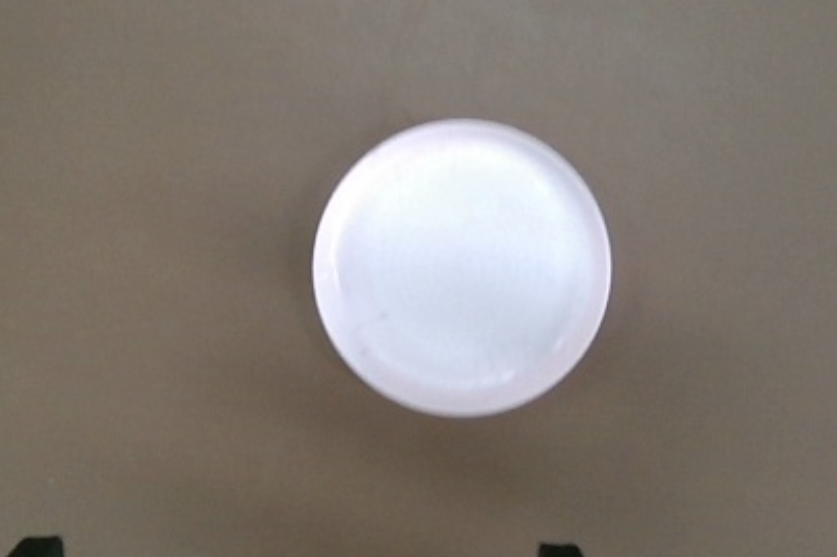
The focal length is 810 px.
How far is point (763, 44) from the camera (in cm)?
47.7
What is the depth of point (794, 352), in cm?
50.2
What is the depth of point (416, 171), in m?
0.507
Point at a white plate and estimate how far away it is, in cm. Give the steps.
Location: (462, 264)
Endpoints: (314, 268), (609, 268)
Size in the image = 609 - 314 = 295 px
Physical size ≈ 18.5 cm
Depth = focal length × physical size / size in the image = 810 × 18.5 / 295 = 50.8 cm
